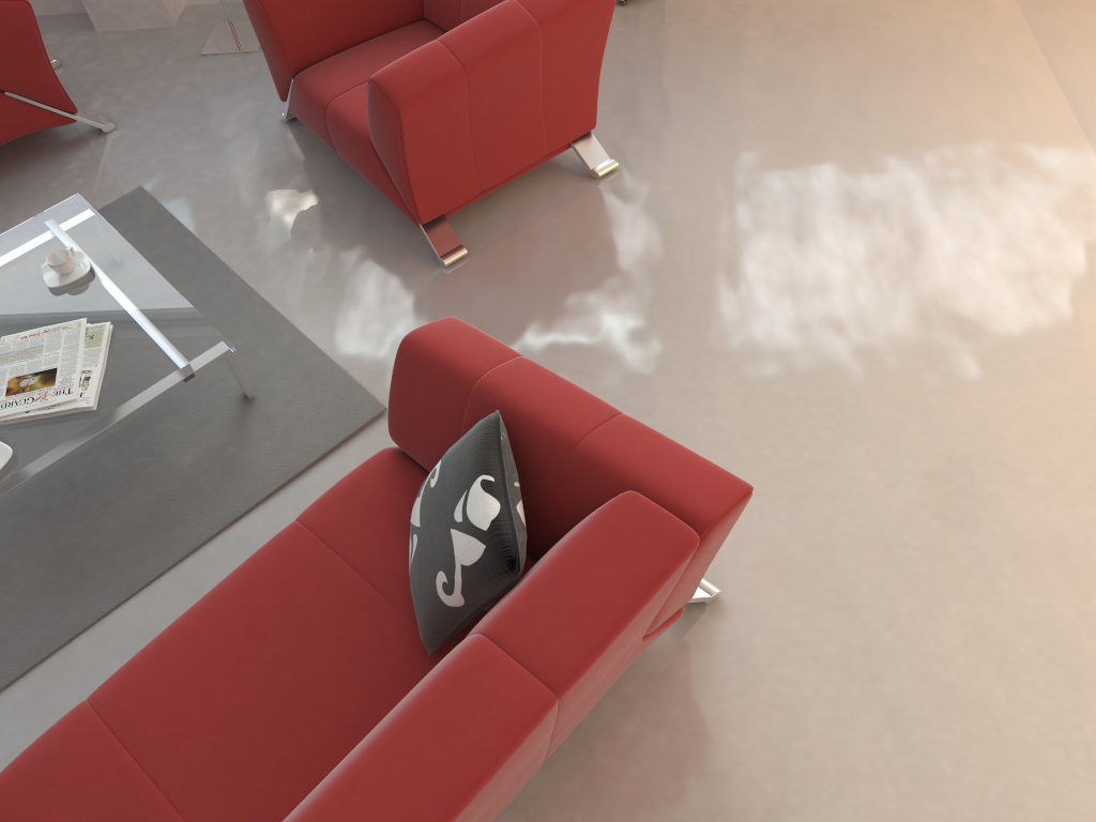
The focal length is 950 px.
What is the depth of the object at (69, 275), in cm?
310.6
